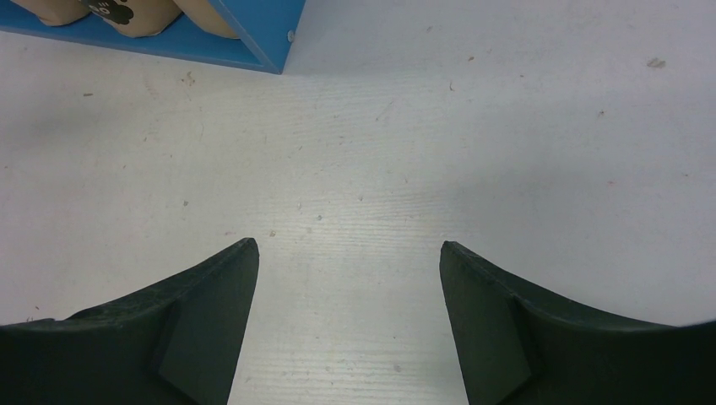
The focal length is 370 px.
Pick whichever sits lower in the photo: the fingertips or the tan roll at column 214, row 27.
the fingertips
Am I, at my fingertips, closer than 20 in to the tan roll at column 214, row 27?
yes
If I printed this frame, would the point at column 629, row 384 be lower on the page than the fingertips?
yes
